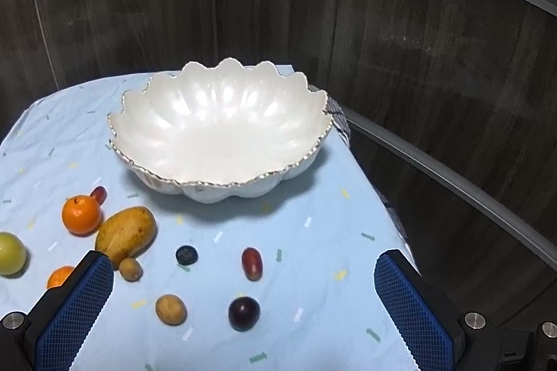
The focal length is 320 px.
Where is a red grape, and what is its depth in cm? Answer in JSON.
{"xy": [252, 262], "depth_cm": 28.3}
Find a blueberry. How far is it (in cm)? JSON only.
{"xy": [186, 254], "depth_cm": 29.4}
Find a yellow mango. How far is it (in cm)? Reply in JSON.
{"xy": [127, 235], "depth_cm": 28.8}
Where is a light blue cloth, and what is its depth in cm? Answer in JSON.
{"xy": [290, 346], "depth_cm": 22.7}
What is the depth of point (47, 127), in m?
0.47
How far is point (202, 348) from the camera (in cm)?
22.8
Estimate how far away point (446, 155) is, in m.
0.45
